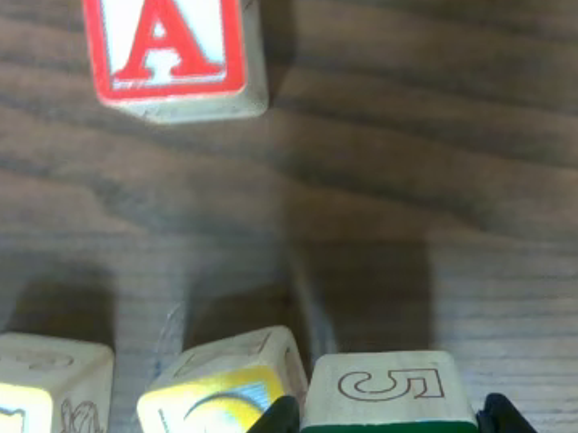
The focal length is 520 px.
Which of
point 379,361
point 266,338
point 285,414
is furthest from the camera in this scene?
point 266,338

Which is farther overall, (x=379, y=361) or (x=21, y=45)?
(x=21, y=45)

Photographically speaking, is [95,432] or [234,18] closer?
[234,18]

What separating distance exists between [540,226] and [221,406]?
0.091 meters

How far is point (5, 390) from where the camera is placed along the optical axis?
11.5 cm

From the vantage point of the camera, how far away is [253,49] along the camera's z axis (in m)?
0.118

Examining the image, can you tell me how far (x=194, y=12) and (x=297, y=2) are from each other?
0.037 meters

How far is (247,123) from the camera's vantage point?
13.7 centimetres

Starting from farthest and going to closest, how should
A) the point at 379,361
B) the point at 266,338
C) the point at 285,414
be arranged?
the point at 266,338 > the point at 379,361 > the point at 285,414

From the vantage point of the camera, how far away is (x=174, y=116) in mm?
129

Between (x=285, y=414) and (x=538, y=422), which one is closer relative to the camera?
(x=285, y=414)

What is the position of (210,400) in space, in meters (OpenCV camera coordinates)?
(-0.016, 0.038, 0.111)

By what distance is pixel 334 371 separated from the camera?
0.334 ft

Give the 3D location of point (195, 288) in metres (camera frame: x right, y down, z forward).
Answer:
(-0.023, 0.019, 0.141)

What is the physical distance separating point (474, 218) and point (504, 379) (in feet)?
0.149

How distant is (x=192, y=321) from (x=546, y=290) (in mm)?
95

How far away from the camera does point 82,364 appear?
0.132 meters

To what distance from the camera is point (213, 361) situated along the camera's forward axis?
121mm

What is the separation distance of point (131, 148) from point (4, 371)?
0.058 meters

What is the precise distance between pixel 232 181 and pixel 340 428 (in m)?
0.075

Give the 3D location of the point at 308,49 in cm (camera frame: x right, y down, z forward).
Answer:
(0.5, -4.2, 13.5)

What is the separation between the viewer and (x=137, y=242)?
0.142m

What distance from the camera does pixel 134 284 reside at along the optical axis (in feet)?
0.467
